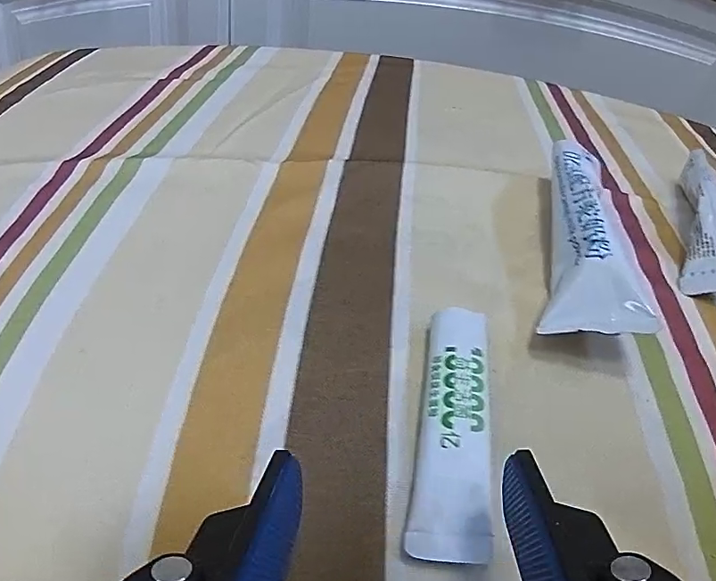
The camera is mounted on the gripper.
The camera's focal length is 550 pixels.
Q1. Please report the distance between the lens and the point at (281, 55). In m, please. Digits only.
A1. 0.437

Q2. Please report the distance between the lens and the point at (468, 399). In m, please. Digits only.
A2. 0.164

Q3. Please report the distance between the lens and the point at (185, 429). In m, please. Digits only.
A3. 0.156

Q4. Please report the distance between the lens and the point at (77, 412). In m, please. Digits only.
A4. 0.157

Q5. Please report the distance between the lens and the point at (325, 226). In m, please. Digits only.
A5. 0.238

